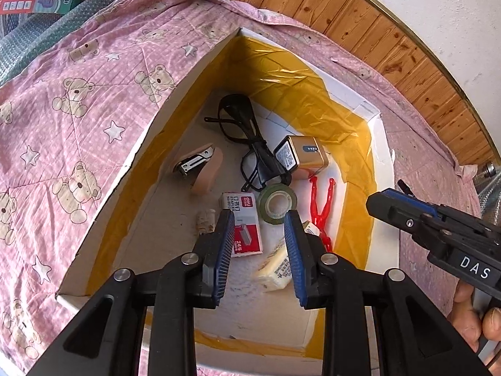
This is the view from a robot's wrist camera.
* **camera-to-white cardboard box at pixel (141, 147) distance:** 12.5 centimetres
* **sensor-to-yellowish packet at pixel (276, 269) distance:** 18.0 centimetres
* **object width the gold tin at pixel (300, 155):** 5.7 centimetres
